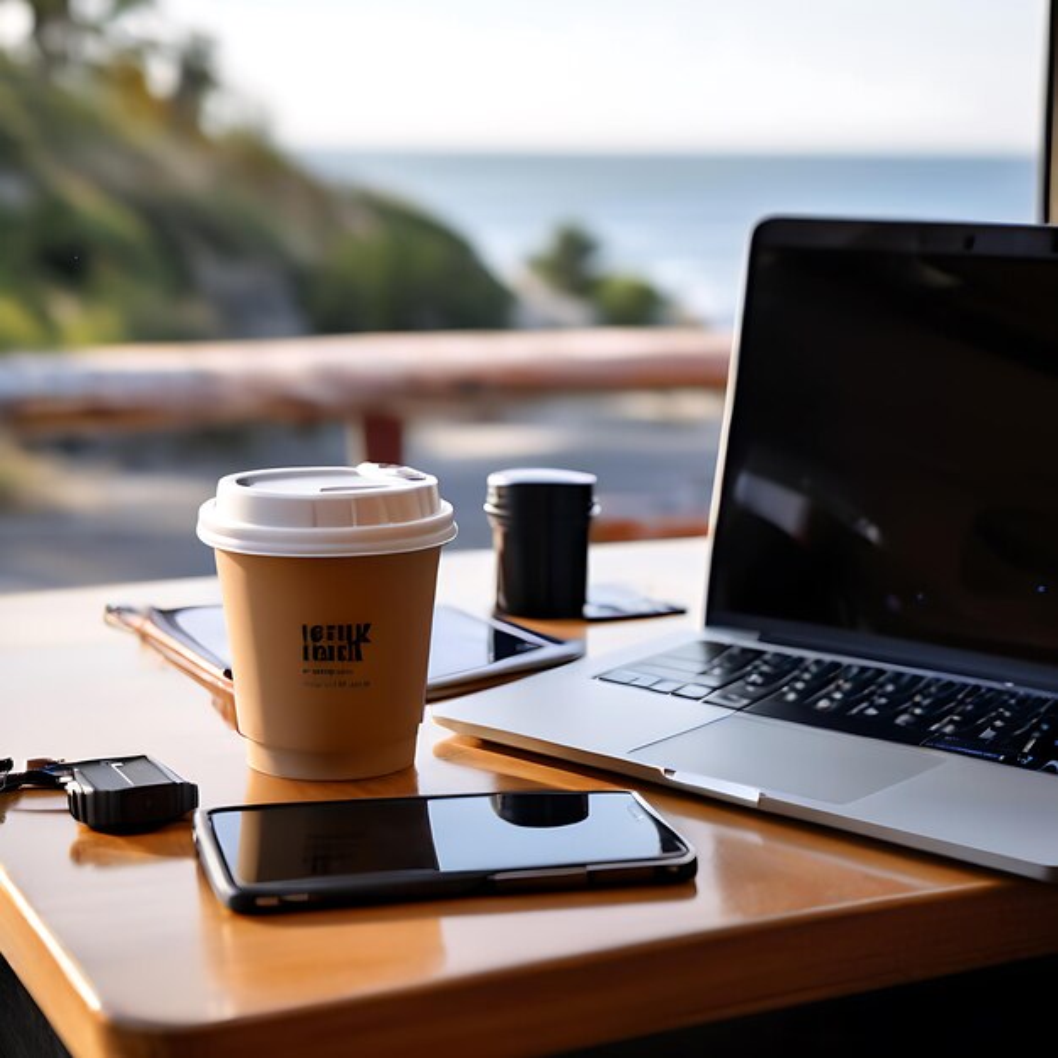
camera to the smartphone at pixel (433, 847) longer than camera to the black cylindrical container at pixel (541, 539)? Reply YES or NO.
NO.

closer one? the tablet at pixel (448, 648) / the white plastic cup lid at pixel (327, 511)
white plastic cup lid

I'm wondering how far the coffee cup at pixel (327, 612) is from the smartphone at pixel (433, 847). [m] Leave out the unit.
0.102

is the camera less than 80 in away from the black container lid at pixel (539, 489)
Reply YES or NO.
YES.

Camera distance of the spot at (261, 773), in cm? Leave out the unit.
85.3

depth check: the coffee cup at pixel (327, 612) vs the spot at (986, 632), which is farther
spot at (986, 632)

